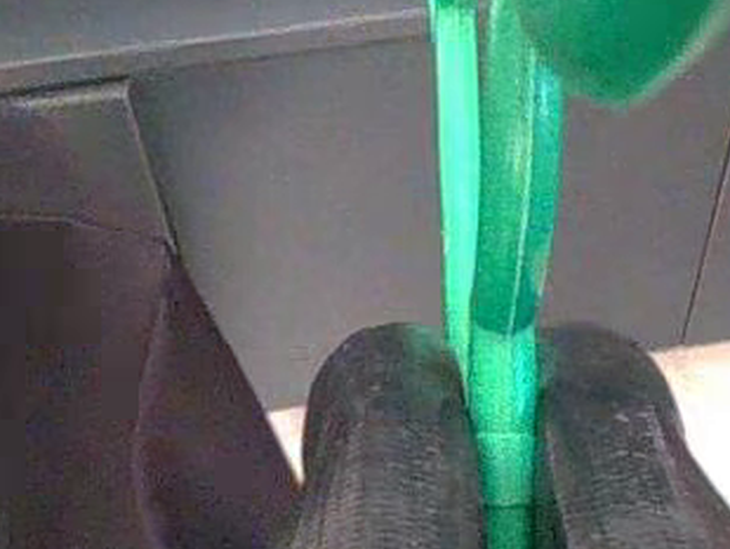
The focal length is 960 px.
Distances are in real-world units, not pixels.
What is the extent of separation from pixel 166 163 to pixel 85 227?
0.988 feet

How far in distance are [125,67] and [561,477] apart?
504mm

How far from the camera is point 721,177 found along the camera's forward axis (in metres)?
0.660

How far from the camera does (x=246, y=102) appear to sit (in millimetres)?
552

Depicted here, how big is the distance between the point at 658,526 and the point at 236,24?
1.661ft

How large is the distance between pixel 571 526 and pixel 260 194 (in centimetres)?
54.6

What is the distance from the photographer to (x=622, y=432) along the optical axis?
0.235 ft

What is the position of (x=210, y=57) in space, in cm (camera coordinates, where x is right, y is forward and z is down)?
(-8.4, 53.5, -11.8)

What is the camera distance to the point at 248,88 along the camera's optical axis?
0.547 meters

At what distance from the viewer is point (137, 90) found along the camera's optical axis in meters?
0.542

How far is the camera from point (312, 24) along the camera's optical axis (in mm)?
531

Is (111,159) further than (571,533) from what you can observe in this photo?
Yes

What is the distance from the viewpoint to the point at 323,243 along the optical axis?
0.637 meters

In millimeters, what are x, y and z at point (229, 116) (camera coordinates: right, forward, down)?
(-77, 558, -90)

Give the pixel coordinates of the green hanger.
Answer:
[495, 356]

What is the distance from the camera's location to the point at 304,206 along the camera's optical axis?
61.2 cm
